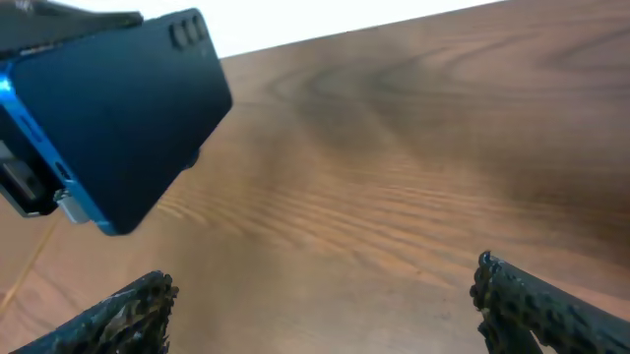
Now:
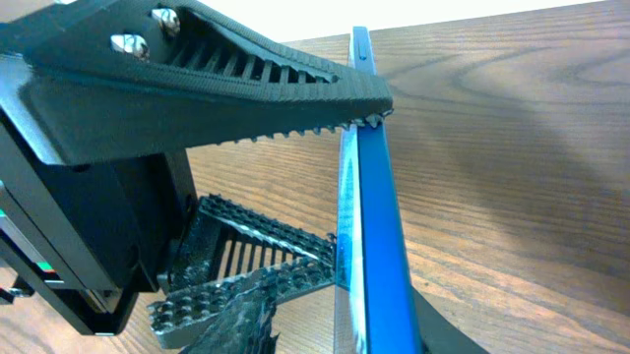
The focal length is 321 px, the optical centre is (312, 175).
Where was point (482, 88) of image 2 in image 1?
[470, 80]
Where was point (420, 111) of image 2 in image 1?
[411, 106]
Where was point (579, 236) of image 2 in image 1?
[563, 220]
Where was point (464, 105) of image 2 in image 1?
[452, 97]
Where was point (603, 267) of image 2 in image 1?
[586, 249]
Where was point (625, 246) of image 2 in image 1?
[607, 227]
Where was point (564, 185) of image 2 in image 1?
[549, 170]
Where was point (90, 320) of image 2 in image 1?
moved
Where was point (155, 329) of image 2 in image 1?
moved
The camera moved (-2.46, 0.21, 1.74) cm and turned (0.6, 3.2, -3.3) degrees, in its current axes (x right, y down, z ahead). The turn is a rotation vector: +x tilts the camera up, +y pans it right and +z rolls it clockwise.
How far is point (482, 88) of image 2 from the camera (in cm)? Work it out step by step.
Match in image 1: (470, 80)
Lens distortion: small
Corrected for the turn = (470, 80) rotated by (-0.6, -3.2, 3.3) degrees = (453, 94)
Shift in x = 453 - 482 = -29 px
Pixels from centre = 453 - 312 = 141 px
Depth = (focal length * move right - pixels from centre * move ahead) / shift = (321 * (-2.46) - 141 * 1.74) / (-29) = (-789.66 - 245.34) / (-29) = -1035 / (-29) = 35.7 cm
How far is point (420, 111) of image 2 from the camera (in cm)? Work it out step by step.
Match in image 1: (411, 106)
Lens distortion: small
Corrected for the turn = (411, 106) rotated by (-0.6, -3.2, 3.3) degrees = (395, 116)
Shift in x = 395 - 420 = -25 px
Pixels from centre = 395 - 312 = 83 px
Depth = (focal length * move right - pixels from centre * move ahead) / shift = (321 * (-2.46) - 83 * 1.74) / (-25) = (-789.66 - 144.42) / (-25) = -934.08 / (-25) = 37.4 cm
